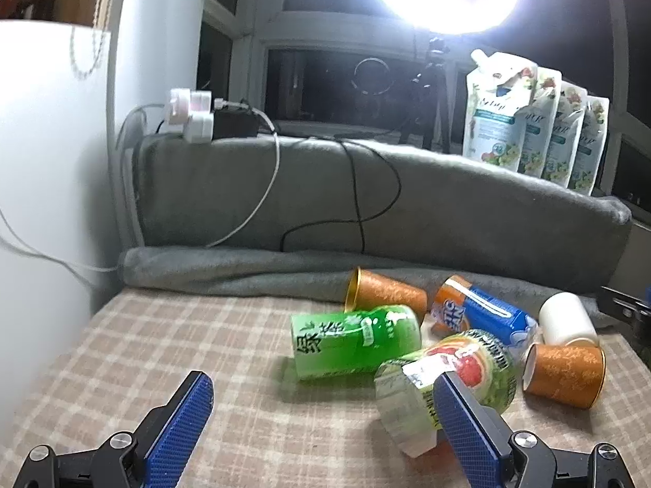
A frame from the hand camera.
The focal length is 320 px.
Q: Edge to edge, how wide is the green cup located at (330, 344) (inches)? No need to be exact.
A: Around 2 in across.
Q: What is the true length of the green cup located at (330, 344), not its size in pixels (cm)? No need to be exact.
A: Roughly 11 cm.
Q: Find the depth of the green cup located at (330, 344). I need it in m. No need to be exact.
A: Around 0.27 m.
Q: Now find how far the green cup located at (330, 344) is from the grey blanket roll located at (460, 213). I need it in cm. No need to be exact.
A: Estimated: 26 cm.
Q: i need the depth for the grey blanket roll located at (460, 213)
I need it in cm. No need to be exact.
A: The camera is 39 cm from the grey blanket roll located at (460, 213).
